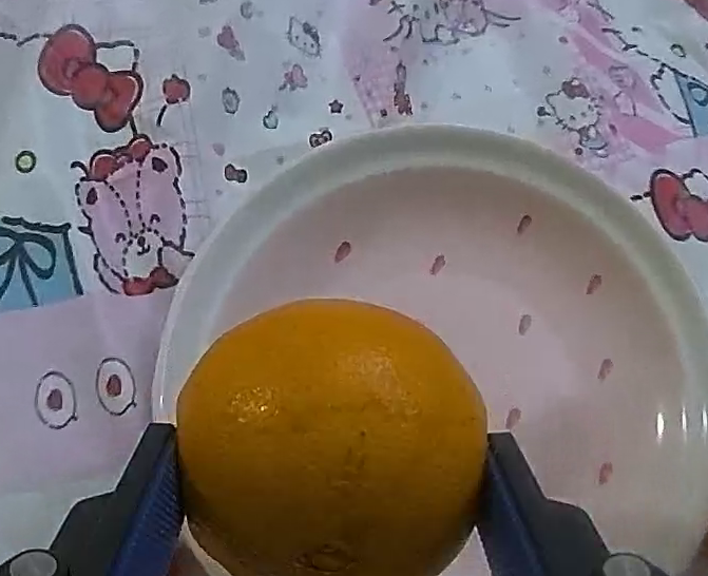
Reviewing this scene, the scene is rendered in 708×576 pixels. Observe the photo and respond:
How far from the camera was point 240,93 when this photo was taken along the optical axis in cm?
24.9

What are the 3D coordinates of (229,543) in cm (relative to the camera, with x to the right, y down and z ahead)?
(-2.1, 4.4, 10.5)

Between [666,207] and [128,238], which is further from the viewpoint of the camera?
[666,207]

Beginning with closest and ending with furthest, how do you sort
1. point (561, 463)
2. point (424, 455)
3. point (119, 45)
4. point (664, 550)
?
point (424, 455)
point (664, 550)
point (561, 463)
point (119, 45)

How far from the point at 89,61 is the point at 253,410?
0.205m

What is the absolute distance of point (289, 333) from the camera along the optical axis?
0.111 meters

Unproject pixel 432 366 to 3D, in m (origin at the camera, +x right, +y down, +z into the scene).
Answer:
(0.014, 0.014, 0.112)

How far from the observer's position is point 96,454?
0.639 ft

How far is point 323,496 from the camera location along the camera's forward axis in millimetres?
100

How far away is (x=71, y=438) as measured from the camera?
0.636 feet

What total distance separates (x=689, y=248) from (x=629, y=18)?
0.433 ft

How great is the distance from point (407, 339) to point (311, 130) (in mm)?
158

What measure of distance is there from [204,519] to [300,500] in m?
0.019

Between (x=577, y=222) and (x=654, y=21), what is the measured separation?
149mm

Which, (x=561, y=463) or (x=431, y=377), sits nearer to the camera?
(x=431, y=377)

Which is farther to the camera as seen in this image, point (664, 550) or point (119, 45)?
point (119, 45)

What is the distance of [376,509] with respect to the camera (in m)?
0.101

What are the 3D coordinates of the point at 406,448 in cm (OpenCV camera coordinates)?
(0.9, 2.6, 10.3)

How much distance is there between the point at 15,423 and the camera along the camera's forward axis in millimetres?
190

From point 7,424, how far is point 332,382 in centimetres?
14.3

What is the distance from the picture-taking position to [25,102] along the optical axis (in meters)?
0.231

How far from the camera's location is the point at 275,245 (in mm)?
225

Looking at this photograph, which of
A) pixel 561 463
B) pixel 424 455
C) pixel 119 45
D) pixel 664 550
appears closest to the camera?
pixel 424 455
